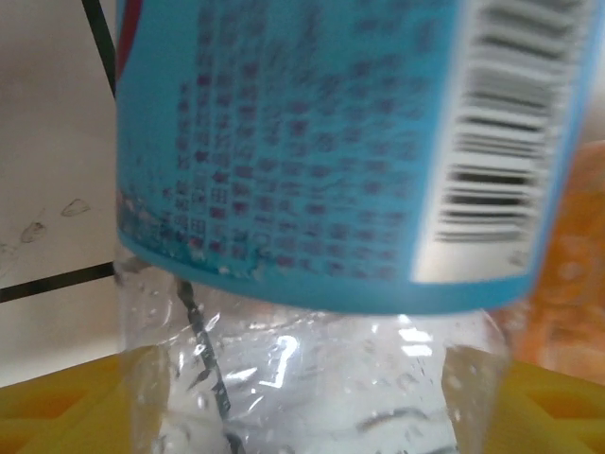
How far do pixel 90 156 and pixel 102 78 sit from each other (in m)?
0.02

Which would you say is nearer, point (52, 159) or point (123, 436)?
point (123, 436)

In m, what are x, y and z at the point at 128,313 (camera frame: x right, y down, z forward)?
(-0.050, 0.025, 0.108)

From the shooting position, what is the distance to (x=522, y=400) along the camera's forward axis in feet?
0.21

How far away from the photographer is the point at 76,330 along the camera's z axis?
4.23 inches

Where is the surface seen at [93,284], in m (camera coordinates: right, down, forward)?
(-0.059, 0.016, 0.105)

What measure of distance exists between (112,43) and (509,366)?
0.12 metres

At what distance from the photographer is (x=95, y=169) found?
97 mm

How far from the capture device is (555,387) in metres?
0.07

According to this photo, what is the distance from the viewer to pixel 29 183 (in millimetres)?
95

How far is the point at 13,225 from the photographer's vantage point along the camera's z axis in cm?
9.7

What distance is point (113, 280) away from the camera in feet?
0.34

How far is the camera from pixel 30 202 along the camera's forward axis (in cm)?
9.7

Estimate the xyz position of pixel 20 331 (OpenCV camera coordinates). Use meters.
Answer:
(-0.080, 0.029, 0.105)

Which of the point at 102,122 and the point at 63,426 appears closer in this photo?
the point at 63,426

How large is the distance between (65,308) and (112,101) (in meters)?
0.06

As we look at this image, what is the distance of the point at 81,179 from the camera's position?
0.10 metres

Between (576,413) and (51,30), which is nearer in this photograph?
(576,413)

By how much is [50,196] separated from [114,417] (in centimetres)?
6.1

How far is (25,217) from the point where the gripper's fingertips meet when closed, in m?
0.08

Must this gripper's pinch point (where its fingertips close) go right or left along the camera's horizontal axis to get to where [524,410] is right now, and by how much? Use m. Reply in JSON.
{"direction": "right", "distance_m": 0.037}

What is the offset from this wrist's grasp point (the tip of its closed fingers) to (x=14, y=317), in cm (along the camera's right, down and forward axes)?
(-8.2, -0.9, 1.0)

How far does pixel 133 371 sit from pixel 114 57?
0.242 feet

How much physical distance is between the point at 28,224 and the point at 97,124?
0.03 meters
